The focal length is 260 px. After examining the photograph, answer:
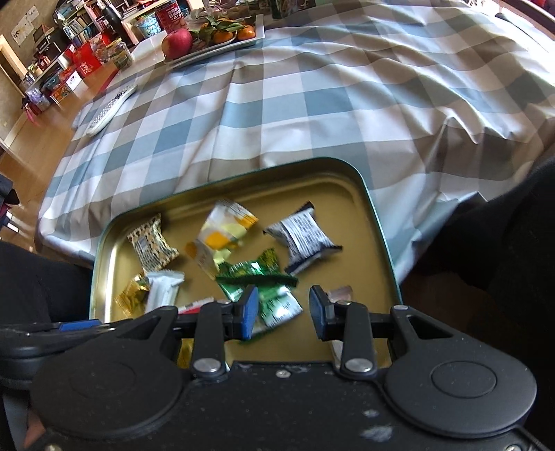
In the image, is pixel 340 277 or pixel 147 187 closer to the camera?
pixel 340 277

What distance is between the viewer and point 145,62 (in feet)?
1.96

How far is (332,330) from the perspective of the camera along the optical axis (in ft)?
0.30

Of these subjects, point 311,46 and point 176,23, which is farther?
point 176,23

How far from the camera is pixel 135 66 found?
0.61 meters

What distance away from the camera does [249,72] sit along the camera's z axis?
40.7cm

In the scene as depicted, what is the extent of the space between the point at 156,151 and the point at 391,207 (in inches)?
13.66

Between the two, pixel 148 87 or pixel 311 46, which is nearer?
pixel 311 46

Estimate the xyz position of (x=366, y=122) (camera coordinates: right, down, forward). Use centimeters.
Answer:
(10.3, -13.4, 29.8)

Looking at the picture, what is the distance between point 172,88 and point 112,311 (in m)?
0.44

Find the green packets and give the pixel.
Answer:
[263, 284]

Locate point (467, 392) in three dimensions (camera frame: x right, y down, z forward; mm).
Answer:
(41, 37, 38)

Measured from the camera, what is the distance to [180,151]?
1.137 feet

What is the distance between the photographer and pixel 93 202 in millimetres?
344

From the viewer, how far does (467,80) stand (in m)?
0.31

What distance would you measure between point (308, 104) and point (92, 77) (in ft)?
9.83

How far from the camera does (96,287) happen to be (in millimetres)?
231

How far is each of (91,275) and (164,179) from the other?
0.634 ft

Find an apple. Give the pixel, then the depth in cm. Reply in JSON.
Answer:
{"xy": [176, 41], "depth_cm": 41.9}
